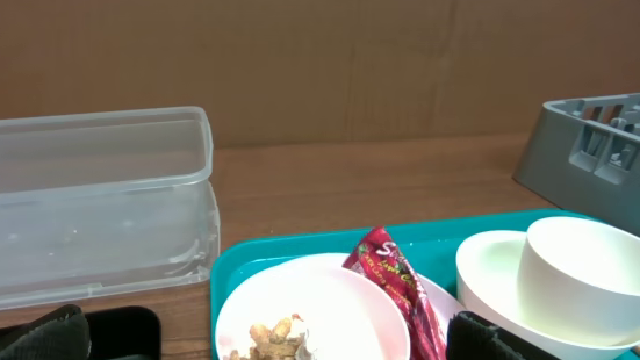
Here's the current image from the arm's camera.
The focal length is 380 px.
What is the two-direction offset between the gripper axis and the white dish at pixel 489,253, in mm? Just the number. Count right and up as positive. +187, -115
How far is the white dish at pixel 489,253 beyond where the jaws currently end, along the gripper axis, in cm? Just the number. 19.4
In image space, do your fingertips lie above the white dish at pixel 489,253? no
